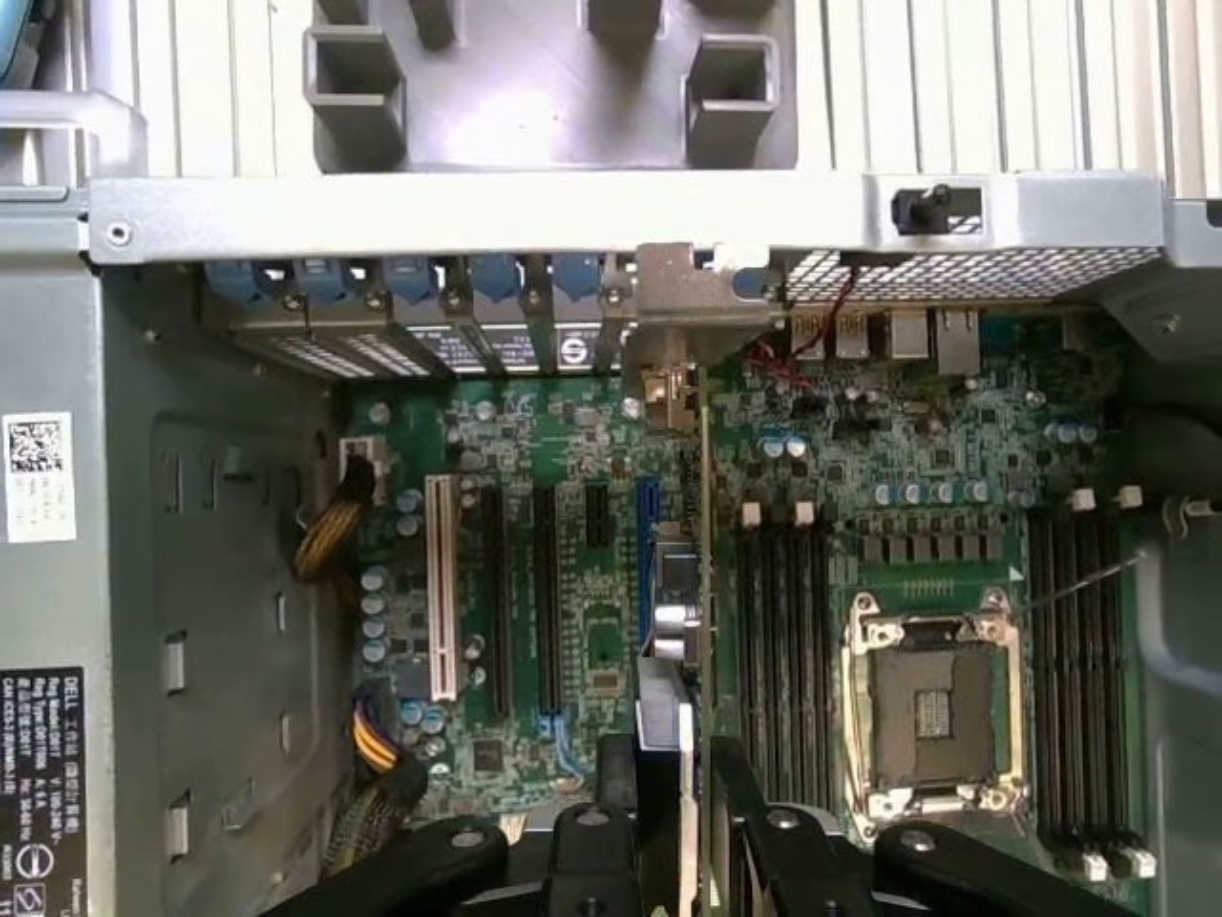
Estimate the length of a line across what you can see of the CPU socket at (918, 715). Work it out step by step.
Physical size: about 7.6 cm
Endpoints: (845, 718), (1023, 711)
Size in pixels = sqrt((1023 - 845)^2 + (718 - 711)^2) = 178 px
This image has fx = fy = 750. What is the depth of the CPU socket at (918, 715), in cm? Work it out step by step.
Distance from the camera = focal length * physical size / size in pixels = 750 * 7.6 / 178 = 32.0 cm
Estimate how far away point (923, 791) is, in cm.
30.5
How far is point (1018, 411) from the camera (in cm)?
31.4
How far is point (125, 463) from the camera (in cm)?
15.8
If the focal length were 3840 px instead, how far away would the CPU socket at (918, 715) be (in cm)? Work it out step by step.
Distance from the camera = focal length * physical size / size in pixels = 3840 * 7.6 / 178 = 164.0 cm
